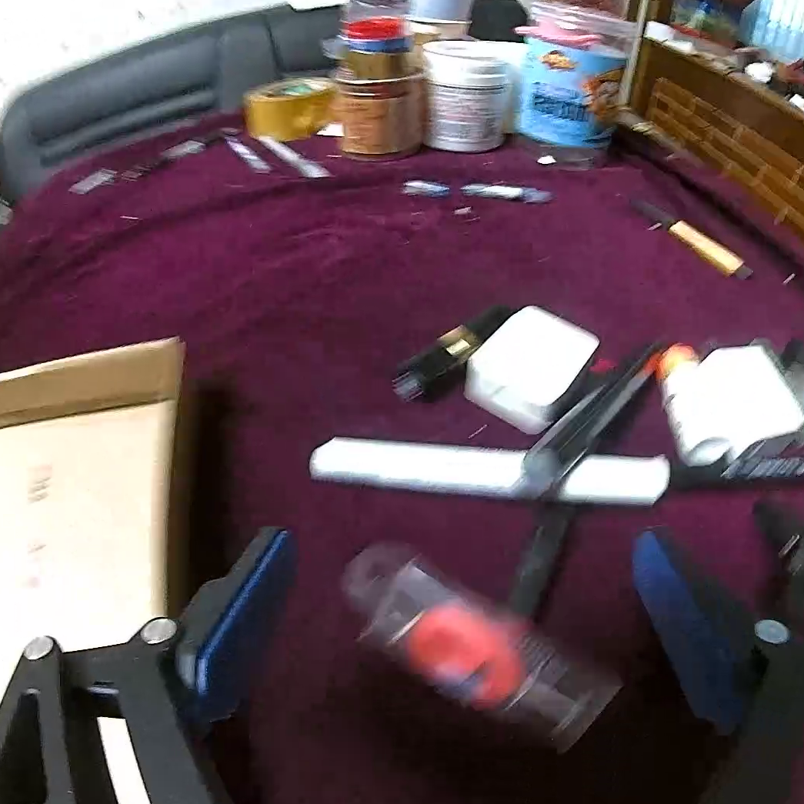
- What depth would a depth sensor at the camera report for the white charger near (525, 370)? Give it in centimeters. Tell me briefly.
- The z-distance from the camera to the white charger near (525, 370) is 21.5 cm.
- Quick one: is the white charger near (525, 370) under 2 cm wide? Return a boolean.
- false
